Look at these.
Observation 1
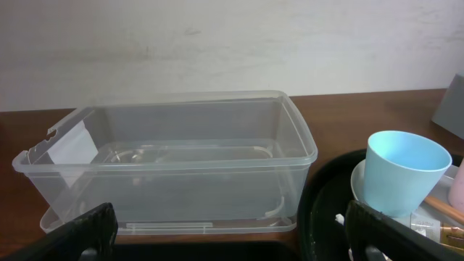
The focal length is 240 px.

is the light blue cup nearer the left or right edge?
right
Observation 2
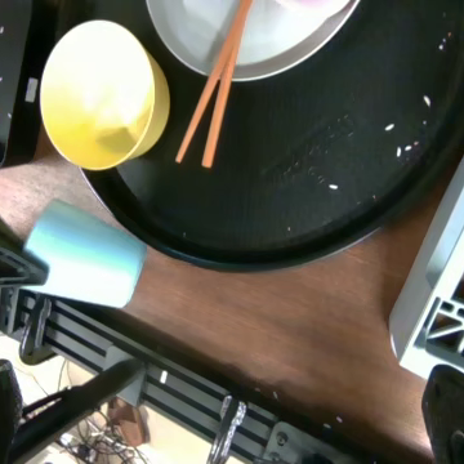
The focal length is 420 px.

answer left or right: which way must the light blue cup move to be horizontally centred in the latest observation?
right
